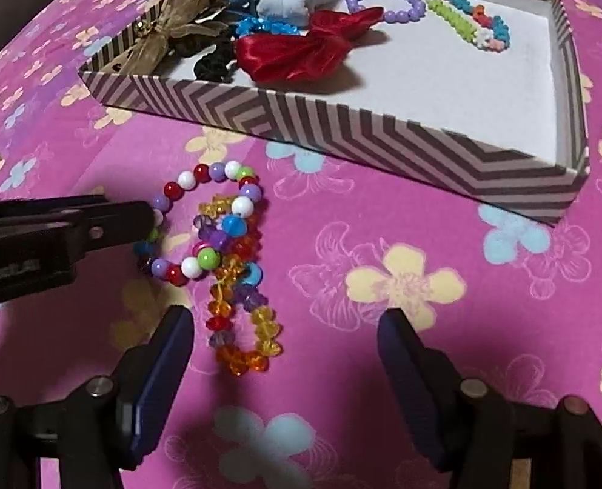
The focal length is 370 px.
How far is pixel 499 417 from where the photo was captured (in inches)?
2.62

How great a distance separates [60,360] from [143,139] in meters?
0.149

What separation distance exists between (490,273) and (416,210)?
4.3 cm

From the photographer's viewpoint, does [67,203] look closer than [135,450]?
No

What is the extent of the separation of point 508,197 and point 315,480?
136 mm

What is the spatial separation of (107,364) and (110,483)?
0.377 feet

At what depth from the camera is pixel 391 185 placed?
0.554 feet

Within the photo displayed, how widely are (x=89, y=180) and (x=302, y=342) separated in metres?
0.177

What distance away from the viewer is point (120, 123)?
0.239 meters

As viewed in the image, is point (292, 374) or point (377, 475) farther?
point (292, 374)

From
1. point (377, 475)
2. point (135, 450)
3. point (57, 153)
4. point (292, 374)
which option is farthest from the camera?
point (57, 153)

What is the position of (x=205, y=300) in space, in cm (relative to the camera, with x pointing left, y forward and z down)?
(4.1, 15.6, 2.5)

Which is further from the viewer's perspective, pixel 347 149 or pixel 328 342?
pixel 347 149

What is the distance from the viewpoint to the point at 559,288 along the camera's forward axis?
0.419 feet

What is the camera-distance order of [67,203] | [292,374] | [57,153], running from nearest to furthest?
[292,374], [67,203], [57,153]

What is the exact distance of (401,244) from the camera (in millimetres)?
153

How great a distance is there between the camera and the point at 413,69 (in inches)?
8.15

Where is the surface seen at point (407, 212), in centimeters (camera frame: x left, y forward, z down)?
(-4.8, 16.0, -1.4)

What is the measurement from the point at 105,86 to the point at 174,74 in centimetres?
5.5

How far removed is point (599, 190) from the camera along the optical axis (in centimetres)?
14.4

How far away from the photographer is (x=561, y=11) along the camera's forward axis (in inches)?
6.77

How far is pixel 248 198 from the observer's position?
15.9cm

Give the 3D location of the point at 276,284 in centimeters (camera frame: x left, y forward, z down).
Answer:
(1.0, 15.5, 1.7)
